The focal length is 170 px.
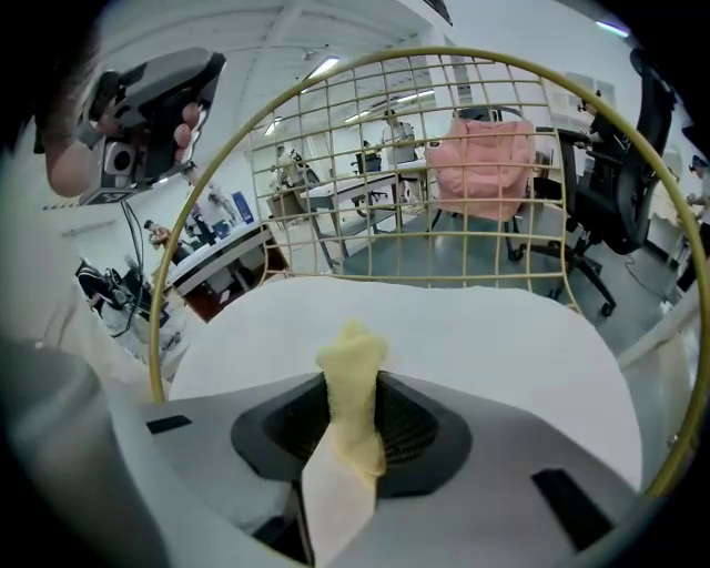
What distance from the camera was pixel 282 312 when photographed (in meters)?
0.18

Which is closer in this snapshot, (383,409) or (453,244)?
(383,409)

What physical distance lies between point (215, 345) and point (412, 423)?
204mm

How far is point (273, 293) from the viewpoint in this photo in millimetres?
205

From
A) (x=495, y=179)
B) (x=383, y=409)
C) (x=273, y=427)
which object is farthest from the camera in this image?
(x=495, y=179)

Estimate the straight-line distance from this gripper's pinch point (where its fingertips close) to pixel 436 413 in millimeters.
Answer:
65

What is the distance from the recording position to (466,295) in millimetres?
158

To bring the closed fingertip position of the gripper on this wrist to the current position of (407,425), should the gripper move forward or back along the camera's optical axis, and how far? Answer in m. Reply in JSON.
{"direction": "back", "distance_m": 0.036}

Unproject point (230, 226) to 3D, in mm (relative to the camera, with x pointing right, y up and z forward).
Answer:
(-615, 292, 670)

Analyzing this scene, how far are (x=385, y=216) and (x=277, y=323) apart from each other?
1.39 metres

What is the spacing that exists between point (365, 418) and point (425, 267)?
3.147 feet

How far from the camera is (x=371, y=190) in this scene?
108.4 centimetres

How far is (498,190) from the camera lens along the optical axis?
619mm

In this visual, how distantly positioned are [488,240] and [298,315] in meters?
1.34

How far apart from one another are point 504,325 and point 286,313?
224 mm

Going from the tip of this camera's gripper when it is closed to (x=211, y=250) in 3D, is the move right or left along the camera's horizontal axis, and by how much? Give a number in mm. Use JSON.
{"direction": "left", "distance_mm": 678}

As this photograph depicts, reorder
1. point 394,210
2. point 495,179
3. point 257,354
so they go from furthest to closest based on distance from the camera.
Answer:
point 394,210, point 495,179, point 257,354

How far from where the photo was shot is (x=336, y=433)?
95 mm

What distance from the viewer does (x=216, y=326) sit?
0.546ft

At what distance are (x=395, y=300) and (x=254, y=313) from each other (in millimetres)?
168

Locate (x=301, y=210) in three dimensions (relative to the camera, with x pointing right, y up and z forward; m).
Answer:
(-1.212, 1.680, 3.353)

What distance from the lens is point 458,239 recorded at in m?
1.09

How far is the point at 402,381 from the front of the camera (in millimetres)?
89

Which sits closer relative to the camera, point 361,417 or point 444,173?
point 361,417

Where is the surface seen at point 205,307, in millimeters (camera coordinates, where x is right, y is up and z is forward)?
(-868, -121, 761)

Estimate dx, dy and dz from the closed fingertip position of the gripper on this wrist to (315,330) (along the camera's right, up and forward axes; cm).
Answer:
(-3.5, 0.9, 5.8)
